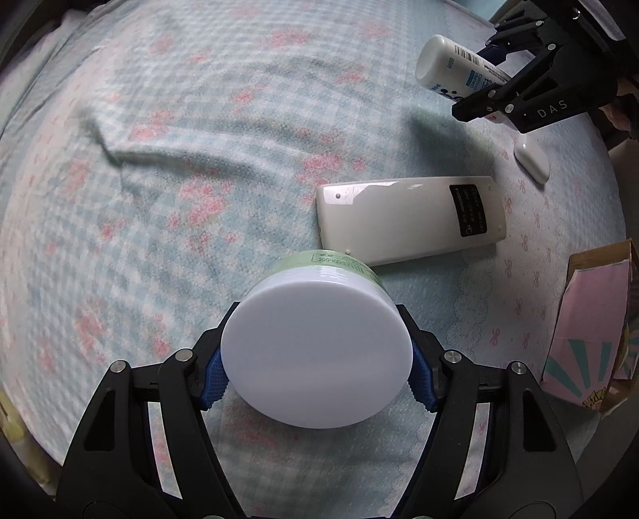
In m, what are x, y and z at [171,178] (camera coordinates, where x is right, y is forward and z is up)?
(-0.120, 0.169, 0.058)

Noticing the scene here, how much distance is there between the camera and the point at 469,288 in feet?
0.56

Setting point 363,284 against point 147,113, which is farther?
point 147,113

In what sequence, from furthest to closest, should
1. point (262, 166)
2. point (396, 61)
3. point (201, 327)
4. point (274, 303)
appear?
point (396, 61) → point (262, 166) → point (201, 327) → point (274, 303)

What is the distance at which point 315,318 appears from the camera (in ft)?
0.24

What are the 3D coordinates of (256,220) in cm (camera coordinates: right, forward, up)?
(-4.4, 16.9, 2.0)

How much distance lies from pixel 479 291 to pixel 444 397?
0.476 ft

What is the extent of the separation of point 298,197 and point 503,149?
238 mm

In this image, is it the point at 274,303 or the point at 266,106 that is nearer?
the point at 274,303

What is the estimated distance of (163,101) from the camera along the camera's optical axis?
18.4 cm

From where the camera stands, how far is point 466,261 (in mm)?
173

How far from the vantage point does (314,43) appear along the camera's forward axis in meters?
0.21

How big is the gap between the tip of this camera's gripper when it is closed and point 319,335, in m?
0.06

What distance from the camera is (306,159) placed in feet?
0.59

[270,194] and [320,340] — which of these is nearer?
[320,340]

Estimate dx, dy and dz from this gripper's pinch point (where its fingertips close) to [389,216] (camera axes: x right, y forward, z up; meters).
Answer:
(0.048, 0.032, 0.058)

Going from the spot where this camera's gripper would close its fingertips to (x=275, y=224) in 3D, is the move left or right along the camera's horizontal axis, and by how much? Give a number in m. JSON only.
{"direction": "left", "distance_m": 0.030}

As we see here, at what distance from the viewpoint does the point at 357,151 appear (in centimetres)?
18.5

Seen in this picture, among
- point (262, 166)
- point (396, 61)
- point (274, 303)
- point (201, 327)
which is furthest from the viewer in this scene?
point (396, 61)

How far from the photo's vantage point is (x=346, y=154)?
0.604ft

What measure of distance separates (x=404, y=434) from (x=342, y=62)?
35.3 centimetres

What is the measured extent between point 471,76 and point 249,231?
0.20 m

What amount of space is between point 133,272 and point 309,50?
11.01 inches

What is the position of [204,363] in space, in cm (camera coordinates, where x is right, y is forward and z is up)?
(-4.0, 7.3, -4.0)

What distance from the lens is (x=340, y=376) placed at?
0.249 feet

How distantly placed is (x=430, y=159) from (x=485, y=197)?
0.193 ft

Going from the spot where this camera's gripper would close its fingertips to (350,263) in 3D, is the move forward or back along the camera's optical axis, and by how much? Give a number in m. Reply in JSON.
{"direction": "back", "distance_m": 0.027}
